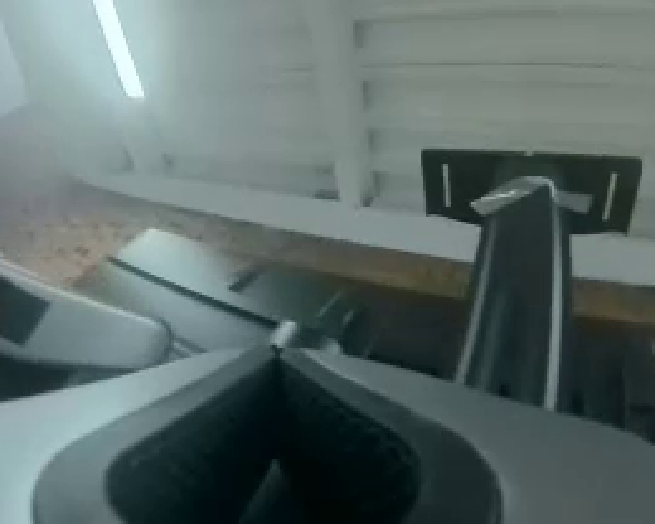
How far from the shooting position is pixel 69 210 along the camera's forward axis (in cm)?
201.0

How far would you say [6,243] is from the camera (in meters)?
1.813

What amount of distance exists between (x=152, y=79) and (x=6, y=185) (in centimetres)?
176.6

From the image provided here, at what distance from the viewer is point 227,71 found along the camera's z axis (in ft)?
5.463

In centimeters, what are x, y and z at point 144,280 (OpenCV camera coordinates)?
(-26.1, 3.6, 52.1)

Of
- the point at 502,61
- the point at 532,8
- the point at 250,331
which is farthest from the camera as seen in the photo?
the point at 502,61

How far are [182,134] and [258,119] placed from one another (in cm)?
63.1

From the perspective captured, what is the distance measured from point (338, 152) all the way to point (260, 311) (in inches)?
49.38

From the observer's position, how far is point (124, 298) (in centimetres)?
48.5

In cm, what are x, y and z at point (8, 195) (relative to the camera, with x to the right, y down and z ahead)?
(-241.6, -38.8, 229.9)

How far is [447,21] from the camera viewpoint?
3.755 ft

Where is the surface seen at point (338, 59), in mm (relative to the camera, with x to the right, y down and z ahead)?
(58, -769, 1321)

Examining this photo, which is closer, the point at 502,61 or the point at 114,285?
the point at 114,285

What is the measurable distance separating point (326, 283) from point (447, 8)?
117.5cm

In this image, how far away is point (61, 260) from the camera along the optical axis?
64.55 inches

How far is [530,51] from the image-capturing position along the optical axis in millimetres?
1102

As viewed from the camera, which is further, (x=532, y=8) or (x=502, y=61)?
(x=502, y=61)

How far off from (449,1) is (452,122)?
0.462 metres

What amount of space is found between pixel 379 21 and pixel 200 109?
1148 mm

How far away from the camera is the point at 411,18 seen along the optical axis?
118.5 cm

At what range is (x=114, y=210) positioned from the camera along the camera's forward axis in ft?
6.376

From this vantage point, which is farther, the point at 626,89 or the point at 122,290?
the point at 626,89

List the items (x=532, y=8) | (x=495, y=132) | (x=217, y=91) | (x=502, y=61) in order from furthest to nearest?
(x=217, y=91) > (x=495, y=132) > (x=502, y=61) > (x=532, y=8)
